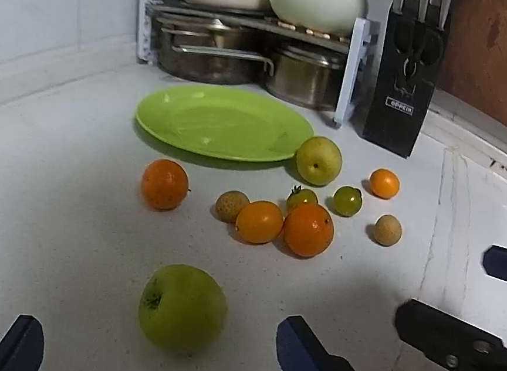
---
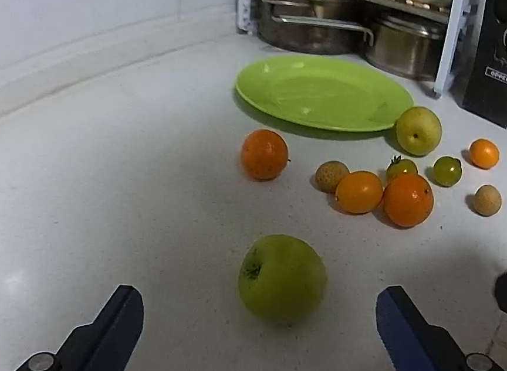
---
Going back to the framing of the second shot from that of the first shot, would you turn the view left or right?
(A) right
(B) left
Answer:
B
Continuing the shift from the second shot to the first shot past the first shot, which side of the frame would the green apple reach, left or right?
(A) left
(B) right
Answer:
A
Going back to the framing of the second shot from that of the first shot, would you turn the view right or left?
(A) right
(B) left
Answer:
B
